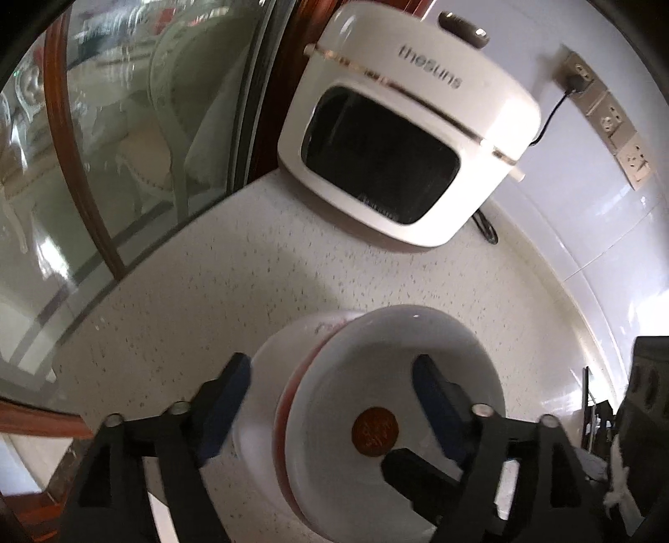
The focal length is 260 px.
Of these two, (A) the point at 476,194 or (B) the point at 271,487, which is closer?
(B) the point at 271,487

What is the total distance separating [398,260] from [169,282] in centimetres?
20.5

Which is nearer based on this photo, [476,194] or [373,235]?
[476,194]

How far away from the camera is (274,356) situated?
0.481ft

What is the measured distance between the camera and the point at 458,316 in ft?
0.792

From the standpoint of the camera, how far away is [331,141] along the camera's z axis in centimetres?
16.4

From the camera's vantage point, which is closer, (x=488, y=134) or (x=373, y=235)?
(x=488, y=134)

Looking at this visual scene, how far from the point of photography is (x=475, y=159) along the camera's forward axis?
14.0cm

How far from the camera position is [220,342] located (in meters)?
0.151

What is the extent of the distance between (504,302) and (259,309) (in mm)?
306

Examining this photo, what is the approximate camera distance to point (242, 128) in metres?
0.341

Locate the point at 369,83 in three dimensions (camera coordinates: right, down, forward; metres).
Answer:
(0.024, -0.129, 0.125)

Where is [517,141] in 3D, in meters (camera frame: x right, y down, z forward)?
(0.130, -0.101, 0.124)

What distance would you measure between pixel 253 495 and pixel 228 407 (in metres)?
0.086

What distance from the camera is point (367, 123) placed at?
14.5 centimetres

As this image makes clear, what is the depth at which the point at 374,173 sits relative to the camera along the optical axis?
0.557ft

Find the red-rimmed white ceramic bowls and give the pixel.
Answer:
[389, 397]

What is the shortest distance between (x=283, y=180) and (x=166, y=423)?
9.44 inches
